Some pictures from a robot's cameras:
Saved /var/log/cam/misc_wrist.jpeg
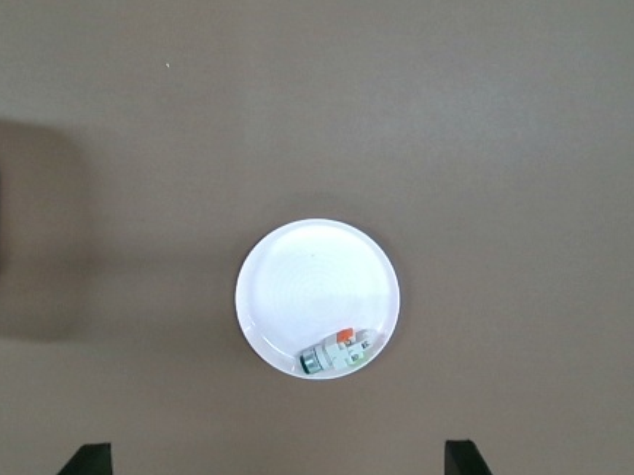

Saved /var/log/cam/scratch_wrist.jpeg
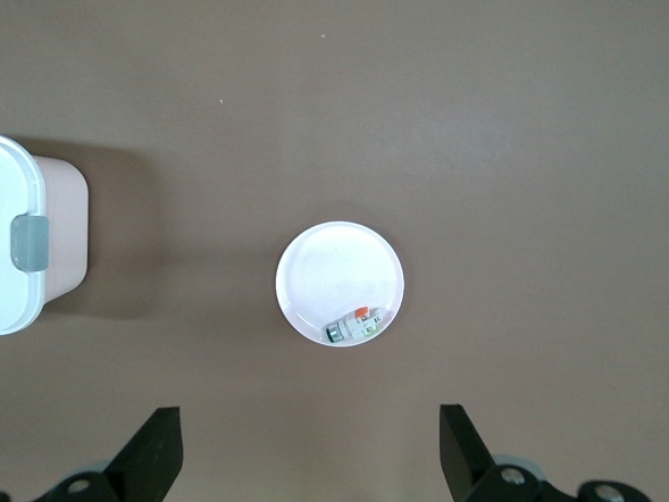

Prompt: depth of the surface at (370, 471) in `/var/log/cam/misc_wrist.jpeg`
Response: Approximately 67cm.

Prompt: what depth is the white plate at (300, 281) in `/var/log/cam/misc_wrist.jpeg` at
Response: Approximately 64cm.

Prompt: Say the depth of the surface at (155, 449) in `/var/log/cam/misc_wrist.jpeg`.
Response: Approximately 68cm.

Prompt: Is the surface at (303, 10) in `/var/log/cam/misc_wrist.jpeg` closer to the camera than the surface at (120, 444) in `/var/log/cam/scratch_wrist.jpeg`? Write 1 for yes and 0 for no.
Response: 1

